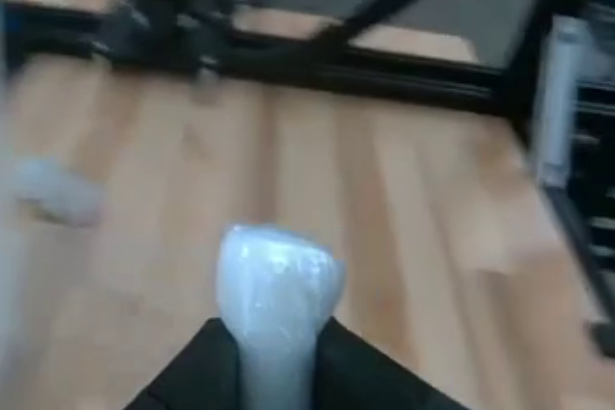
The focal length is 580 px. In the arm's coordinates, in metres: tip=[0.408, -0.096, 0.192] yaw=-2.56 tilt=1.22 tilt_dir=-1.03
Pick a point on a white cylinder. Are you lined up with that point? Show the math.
White cylinder: pixel (277, 281)
Going straight down, the gripper lands at: (277, 343)
Offset right in the picture ≈ -0.003 m
Offset up in the picture ≈ -0.003 m
Picture right, in the arm's axes = (cos(yaw), sin(yaw)) = (cos(-2.56), sin(-2.56)) = (-0.836, -0.549)
Picture up, in the arm's axes = (-sin(yaw), cos(yaw)) = (0.549, -0.836)
Move = offset right × picture right + offset up × picture up = -0.003 × (-0.836, -0.549) + (-0.003) × (0.549, -0.836) = (0.001, 0.004) m
New position = tip + move = (0.408, -0.096) + (0.001, 0.004) = (0.409, -0.092) m
Length of the move = √(0.001² + 0.004²) = 0.004 m
Lined up (within 0.02 m)? 0.004 < 0.02, so yes
